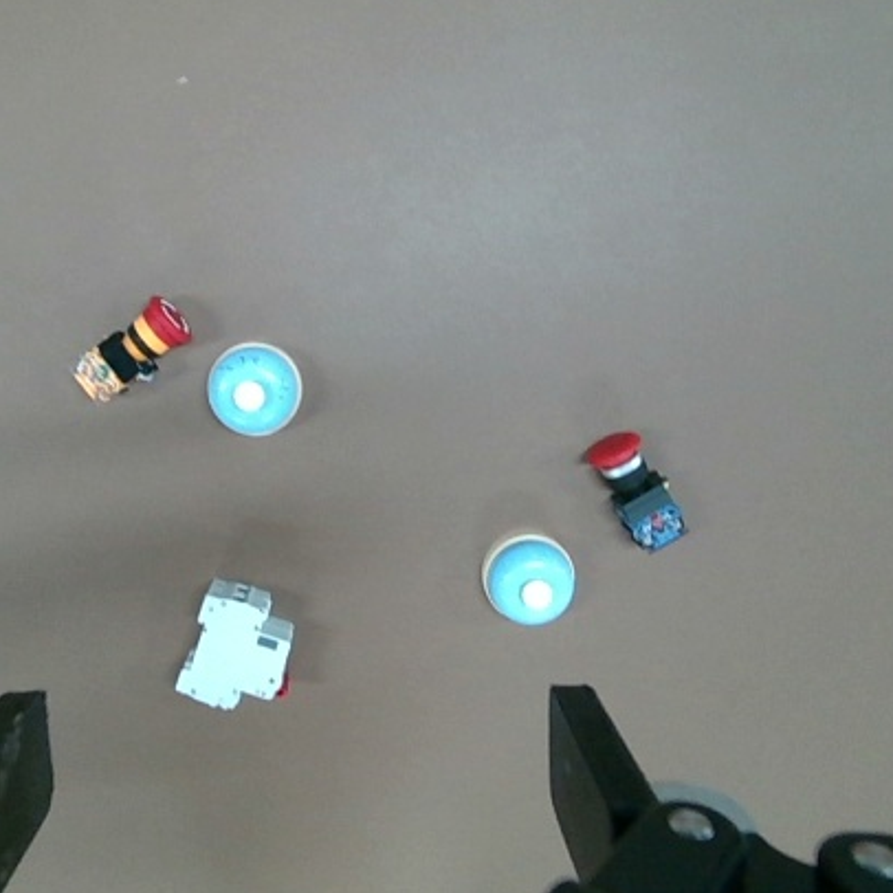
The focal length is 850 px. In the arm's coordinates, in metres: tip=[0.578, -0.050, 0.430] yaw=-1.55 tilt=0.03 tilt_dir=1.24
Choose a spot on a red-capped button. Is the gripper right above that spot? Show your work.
Red-capped button: at (616, 447)
Going straight down, the gripper lands at: (349, 414)
Gap right in the image ≈ 0.179 m
Gap up in the image ≈ -0.020 m
Image right, in the arm's axes = (cos(yaw), sin(yaw)) = (cos(-1.55), sin(-1.55)) = (0.021, -1.000)
Image up, in the arm's axes = (-sin(yaw), cos(yaw)) = (1.000, 0.021)
Move = gap right × image right + gap up × image up = 0.179 × (0.021, -1.000) + (-0.020) × (1.000, 0.021) = (-0.016, -0.179) m
New position = tip + move = (0.578, -0.050) + (-0.016, -0.179) = (0.562, -0.229) m
Length of the move = √((-0.016)² + (-0.179)²) = 0.180 m
Lined up (within 0.02 m)? 0.180 ≥ 0.02, so no
